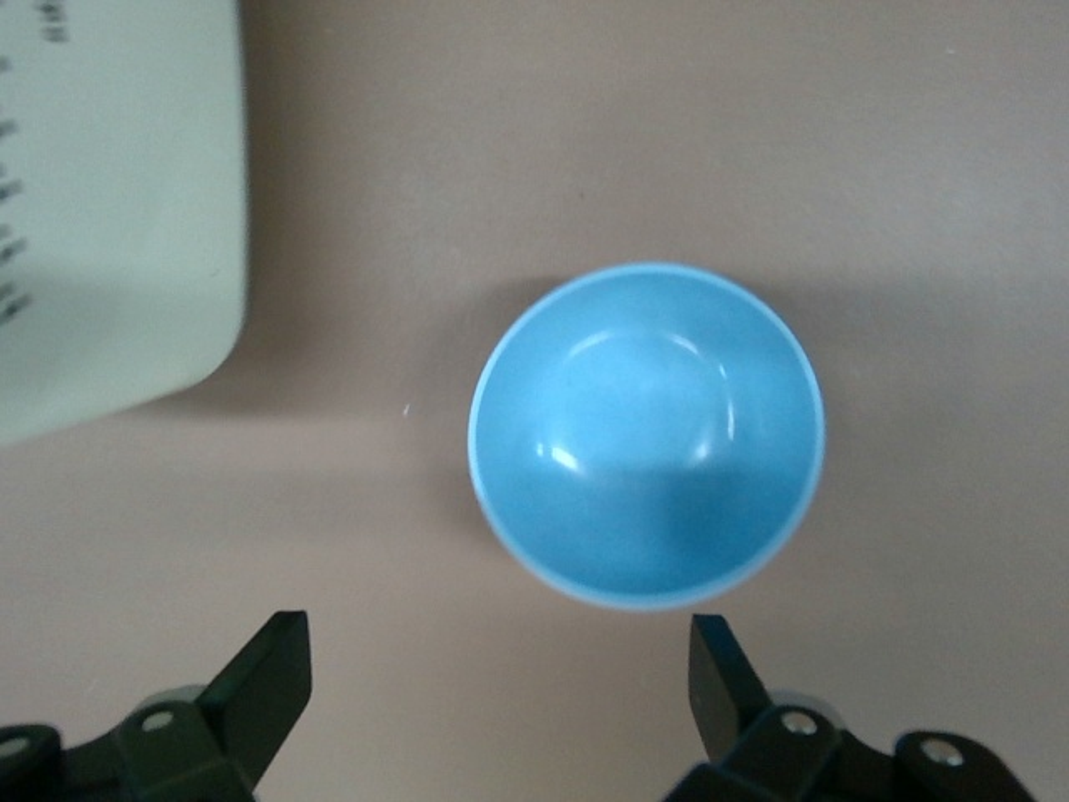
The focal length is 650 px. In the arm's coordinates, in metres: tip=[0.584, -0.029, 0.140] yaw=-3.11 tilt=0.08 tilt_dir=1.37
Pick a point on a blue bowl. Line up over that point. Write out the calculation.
Blue bowl: pixel (647, 421)
Where the gripper would land: (515, 547)
Error right in the picture ~ 0.054 m
Error up in the picture ~ 0.037 m
Picture right, in the arm's axes = (cos(yaw), sin(yaw)) = (cos(-3.11), sin(-3.11)) = (-1.000, -0.032)
Picture up, in the arm's axes = (-sin(yaw), cos(yaw)) = (0.032, -1.000)
Move = error right * picture right + error up * picture up = 0.054 * (-1.000, -0.032) + 0.037 * (0.032, -1.000) = (-0.053, -0.039) m
New position = tip + move = (0.584, -0.029) + (-0.053, -0.039) = (0.531, -0.068) m
Length of the move = sqrt((-0.053)**2 + (-0.039)**2) = 0.066 m
Lined up to begin with (within 0.02 m)? 0.066 >= 0.02, so no
